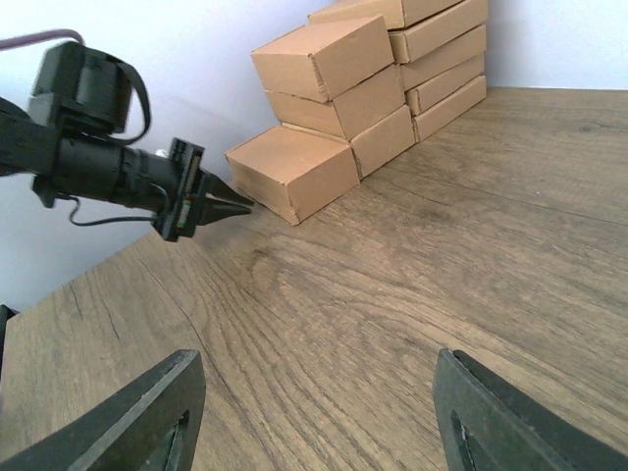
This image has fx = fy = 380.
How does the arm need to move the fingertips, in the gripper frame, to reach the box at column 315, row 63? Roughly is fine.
Left: 0 cm, up: 7 cm and forward: 34 cm.
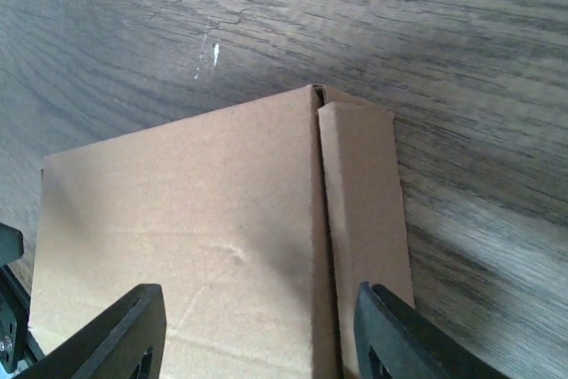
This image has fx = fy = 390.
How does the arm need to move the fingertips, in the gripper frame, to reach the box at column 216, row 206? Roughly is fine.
Left: 1 cm, up: 1 cm and forward: 4 cm.
